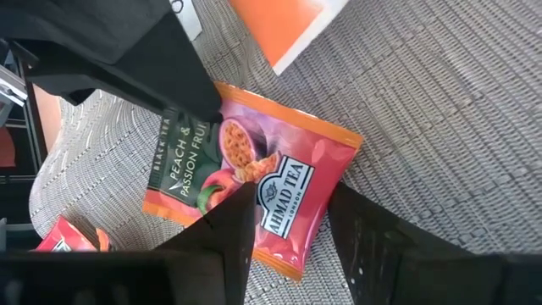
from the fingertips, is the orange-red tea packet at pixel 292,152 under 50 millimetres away Yes
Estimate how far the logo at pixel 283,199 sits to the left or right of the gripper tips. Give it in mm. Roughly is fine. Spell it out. Left five millimetres
